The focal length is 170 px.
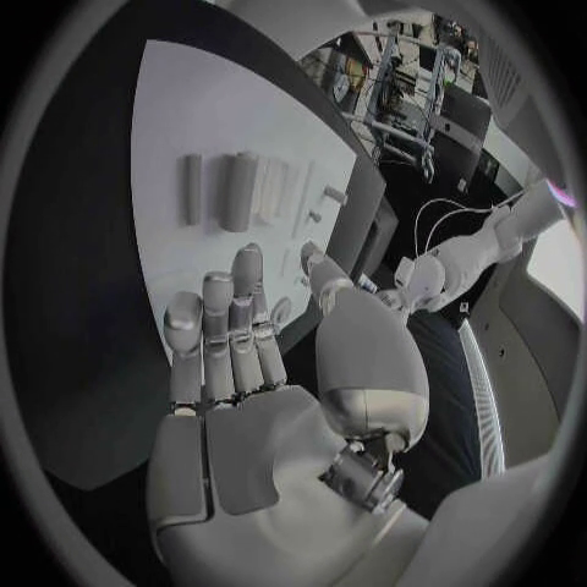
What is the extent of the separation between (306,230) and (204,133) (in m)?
0.22

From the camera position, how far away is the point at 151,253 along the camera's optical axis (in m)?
0.12

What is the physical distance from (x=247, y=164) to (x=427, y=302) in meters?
0.42

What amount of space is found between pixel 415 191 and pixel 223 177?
10.121 feet

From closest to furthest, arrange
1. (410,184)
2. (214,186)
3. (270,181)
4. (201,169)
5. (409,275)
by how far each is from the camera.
(201,169)
(214,186)
(270,181)
(409,275)
(410,184)

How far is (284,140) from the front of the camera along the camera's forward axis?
173mm

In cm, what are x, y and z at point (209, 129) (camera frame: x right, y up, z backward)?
(-7.3, 12.0, -11.1)

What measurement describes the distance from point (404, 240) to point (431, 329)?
1.38 m

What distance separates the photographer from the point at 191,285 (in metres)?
0.17

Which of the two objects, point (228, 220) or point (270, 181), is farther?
point (270, 181)

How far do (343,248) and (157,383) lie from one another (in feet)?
1.86

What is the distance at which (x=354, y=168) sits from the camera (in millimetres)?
332

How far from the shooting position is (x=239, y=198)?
5.52 inches

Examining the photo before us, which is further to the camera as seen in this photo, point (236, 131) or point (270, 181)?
point (270, 181)

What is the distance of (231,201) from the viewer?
14.0 cm

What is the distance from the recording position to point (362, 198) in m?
0.46

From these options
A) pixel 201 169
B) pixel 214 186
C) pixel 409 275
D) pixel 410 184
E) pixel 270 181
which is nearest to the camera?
pixel 201 169

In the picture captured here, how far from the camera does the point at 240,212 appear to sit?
0.15 m

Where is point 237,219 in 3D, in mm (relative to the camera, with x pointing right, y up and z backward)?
(-50, 58, -150)

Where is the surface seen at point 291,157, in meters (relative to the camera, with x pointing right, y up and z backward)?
(0.004, 0.150, -0.195)

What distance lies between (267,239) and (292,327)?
12.49 inches

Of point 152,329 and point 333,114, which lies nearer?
point 152,329

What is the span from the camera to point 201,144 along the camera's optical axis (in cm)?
11.3
